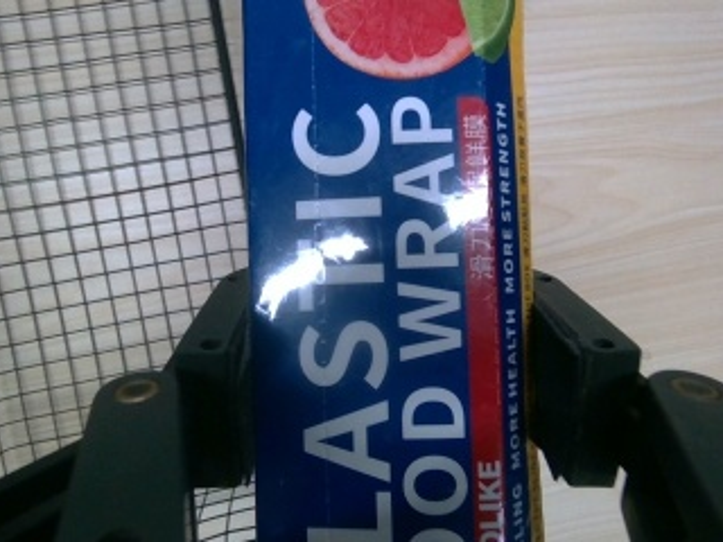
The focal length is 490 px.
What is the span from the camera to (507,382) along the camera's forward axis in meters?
0.072

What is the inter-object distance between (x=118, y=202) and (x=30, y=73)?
0.238 ft

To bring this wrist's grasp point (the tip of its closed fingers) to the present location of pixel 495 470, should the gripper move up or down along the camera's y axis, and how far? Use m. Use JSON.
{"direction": "down", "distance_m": 0.022}

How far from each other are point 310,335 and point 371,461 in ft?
0.066

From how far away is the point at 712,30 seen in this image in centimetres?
28.6

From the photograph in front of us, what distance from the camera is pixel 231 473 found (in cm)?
7.2

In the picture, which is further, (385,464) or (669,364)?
(669,364)

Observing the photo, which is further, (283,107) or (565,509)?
(565,509)

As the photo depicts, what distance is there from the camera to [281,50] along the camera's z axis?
7.2cm

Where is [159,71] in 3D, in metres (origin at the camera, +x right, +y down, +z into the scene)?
(-0.100, -0.099, 0.235)

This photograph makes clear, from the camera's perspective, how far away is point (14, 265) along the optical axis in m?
0.229

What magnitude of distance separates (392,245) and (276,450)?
1.36 inches

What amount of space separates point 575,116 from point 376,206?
0.805 feet

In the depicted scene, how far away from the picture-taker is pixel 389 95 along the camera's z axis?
0.072 m

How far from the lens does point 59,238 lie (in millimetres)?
232

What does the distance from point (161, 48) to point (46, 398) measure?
18.3 centimetres

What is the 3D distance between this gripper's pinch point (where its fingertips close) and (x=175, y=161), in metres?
0.171

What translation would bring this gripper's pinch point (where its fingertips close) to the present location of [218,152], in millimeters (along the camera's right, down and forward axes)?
(-77, -66, 129)

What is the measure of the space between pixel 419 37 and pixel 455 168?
20 millimetres

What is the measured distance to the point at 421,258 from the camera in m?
0.072

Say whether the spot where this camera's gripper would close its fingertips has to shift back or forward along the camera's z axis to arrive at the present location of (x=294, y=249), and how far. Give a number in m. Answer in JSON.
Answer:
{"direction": "back", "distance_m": 0.042}

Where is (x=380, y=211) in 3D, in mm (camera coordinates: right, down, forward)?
(3, -9, 72)

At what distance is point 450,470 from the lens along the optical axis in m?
0.071

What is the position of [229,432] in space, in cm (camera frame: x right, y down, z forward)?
(-1.9, 2.3, 6.9)

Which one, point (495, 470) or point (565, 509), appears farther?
point (565, 509)
